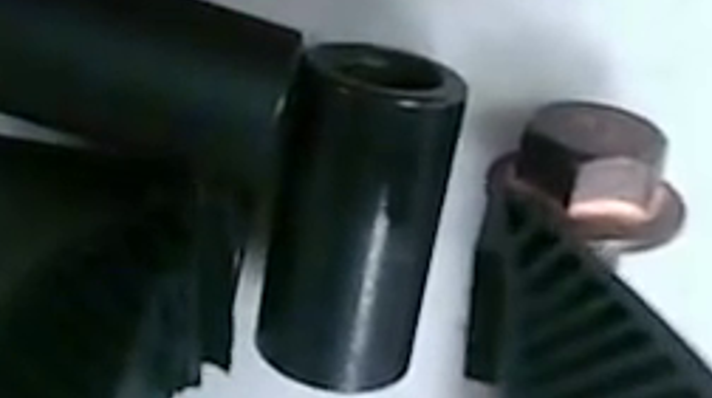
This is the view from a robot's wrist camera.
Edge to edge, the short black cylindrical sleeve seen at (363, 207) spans 17 mm.
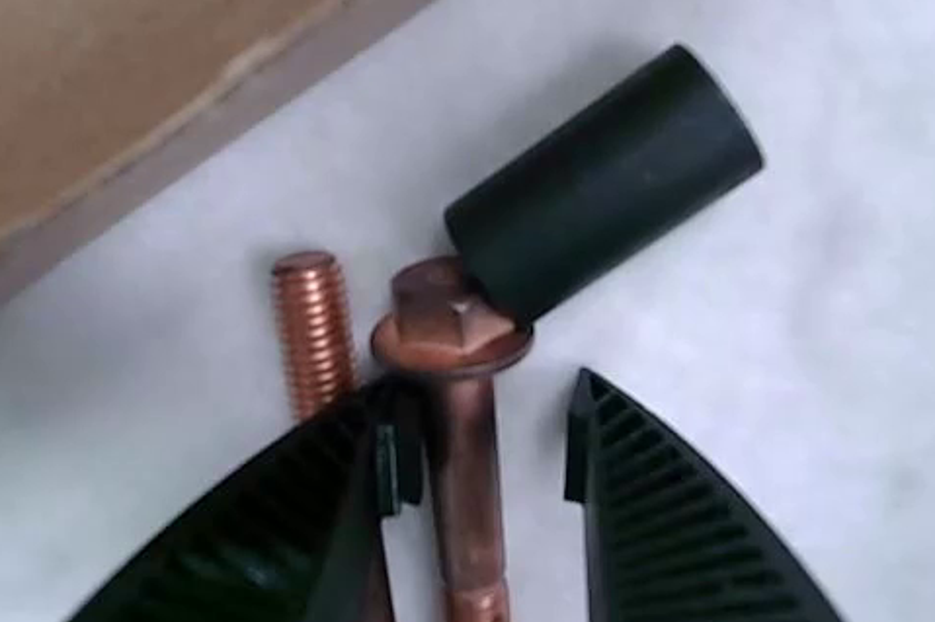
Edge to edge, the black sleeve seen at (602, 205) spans 18 mm.
